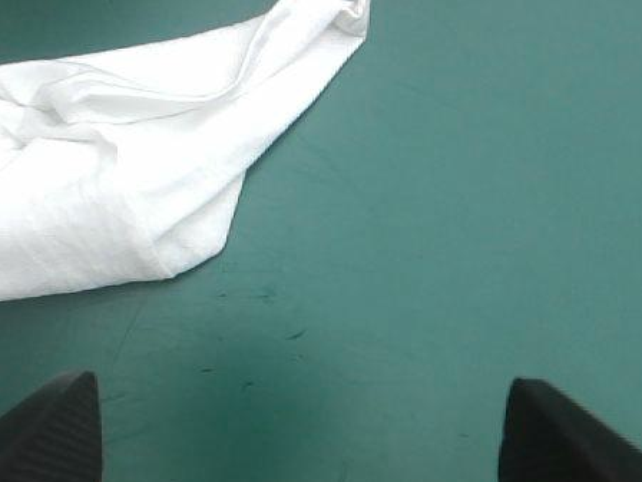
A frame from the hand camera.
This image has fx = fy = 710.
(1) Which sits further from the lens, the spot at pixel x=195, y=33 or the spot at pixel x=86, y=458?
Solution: the spot at pixel x=195, y=33
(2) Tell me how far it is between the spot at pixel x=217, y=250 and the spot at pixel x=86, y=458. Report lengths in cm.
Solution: 21.5 centimeters
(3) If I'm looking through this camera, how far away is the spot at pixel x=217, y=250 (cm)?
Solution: 32.5 centimeters
